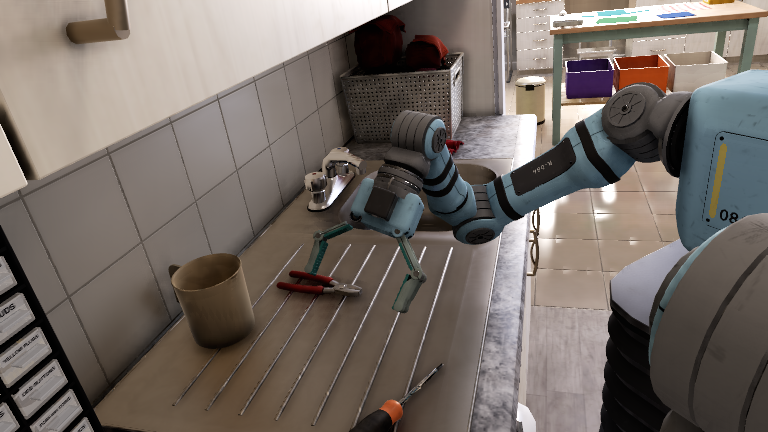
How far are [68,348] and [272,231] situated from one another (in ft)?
1.774

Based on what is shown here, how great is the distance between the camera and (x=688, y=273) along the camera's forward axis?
0.134m

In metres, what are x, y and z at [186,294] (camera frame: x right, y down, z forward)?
(-0.306, 0.122, 0.811)

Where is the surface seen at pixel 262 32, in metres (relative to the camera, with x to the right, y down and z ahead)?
(-0.090, -0.137, 0.390)

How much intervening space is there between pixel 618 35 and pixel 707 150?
341.8cm

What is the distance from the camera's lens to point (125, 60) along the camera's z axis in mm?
264

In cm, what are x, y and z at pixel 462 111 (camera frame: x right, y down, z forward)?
(27.9, -37.2, 186.4)

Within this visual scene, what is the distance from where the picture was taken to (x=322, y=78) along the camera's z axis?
5.120 ft

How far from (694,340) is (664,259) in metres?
0.701

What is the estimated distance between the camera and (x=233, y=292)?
32.93 inches

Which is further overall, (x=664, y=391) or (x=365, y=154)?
(x=365, y=154)

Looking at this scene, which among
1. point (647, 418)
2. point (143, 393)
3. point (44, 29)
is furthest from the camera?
point (143, 393)

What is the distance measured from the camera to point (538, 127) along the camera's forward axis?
4.462 meters

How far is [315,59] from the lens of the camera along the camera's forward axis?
4.959ft

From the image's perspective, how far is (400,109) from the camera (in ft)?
5.371

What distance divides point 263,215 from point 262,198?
4.1cm

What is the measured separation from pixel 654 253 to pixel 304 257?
0.656 meters

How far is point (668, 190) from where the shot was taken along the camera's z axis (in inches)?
123.51

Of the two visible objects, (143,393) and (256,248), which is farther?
(256,248)

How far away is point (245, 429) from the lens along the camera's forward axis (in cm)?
70.3

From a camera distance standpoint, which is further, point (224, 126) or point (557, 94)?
point (557, 94)

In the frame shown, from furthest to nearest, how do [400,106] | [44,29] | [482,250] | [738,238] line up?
[400,106], [482,250], [44,29], [738,238]

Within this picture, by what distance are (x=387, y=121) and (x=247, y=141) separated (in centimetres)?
60.4
